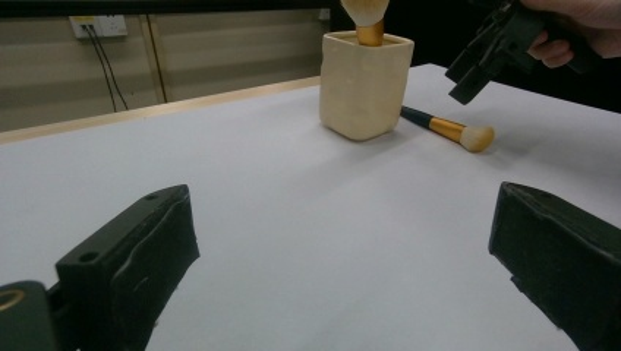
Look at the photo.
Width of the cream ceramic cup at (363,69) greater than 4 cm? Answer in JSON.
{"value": true}
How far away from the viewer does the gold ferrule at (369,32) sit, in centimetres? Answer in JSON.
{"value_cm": 30.4}
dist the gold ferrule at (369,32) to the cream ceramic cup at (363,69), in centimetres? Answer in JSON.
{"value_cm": 3.5}
